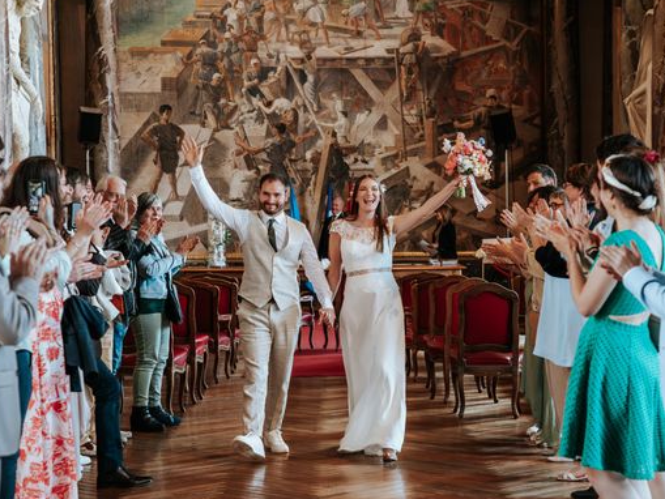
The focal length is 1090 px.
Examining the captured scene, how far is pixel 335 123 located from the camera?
18277 millimetres

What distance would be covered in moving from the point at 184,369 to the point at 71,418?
4.18 meters

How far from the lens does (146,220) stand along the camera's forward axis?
27.9 ft

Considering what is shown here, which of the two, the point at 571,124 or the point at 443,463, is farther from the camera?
the point at 571,124

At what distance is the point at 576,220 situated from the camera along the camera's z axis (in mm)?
4747

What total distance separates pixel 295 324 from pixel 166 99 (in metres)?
11.3

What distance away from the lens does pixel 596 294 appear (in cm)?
437

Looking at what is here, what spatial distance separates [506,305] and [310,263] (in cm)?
228

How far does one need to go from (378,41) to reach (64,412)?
13.8 m

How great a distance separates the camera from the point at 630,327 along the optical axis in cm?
445

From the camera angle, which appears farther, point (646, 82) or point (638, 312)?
point (646, 82)

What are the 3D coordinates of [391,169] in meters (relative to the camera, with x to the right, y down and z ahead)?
(0.98, -1.35, 18.21)

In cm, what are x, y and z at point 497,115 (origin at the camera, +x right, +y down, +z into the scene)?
(262, -213, 1726)

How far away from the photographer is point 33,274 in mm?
3605

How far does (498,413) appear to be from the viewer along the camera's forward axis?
9.61 m

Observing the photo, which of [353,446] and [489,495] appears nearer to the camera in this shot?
[489,495]

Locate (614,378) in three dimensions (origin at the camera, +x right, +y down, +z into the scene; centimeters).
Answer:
(114, 52, 441)

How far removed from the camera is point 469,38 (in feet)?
60.1

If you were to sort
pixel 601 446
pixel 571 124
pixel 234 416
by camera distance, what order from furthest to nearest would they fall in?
pixel 571 124, pixel 234 416, pixel 601 446

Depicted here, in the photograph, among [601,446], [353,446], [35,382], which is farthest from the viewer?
[353,446]

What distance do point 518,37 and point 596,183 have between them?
1394cm

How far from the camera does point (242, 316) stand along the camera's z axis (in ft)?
24.8

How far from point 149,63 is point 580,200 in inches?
561
